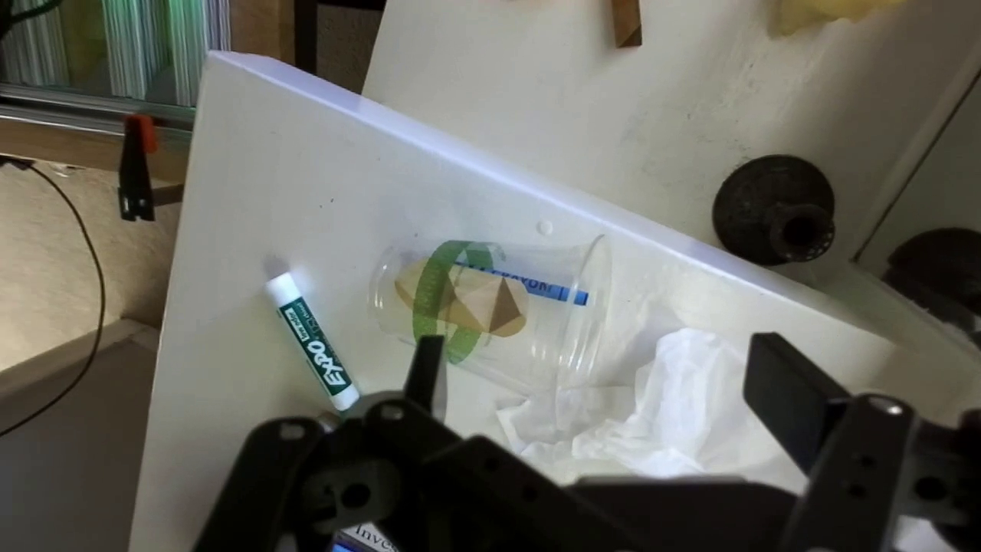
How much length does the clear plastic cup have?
It's about 139 millimeters long.

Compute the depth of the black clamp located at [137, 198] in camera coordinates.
Around 566 millimeters.

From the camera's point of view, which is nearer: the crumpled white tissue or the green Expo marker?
The crumpled white tissue is nearer.

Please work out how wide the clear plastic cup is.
Maybe 84 millimeters.

